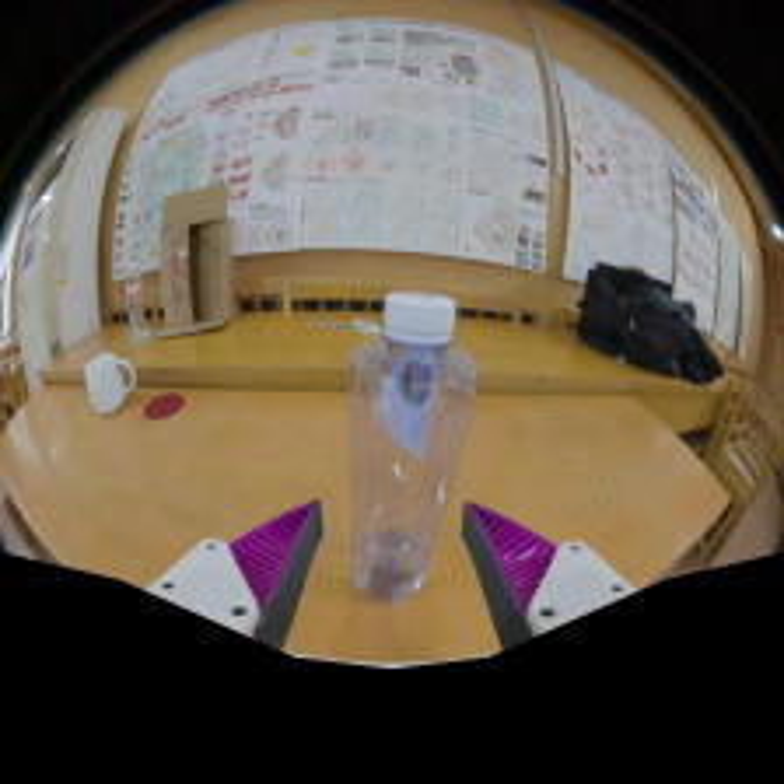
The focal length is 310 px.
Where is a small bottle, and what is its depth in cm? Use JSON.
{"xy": [411, 393], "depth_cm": 12.7}
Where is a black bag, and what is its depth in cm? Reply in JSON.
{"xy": [631, 313], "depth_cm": 64.4}
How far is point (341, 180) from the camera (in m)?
0.762
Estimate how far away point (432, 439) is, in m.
0.137
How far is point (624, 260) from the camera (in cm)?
93.7
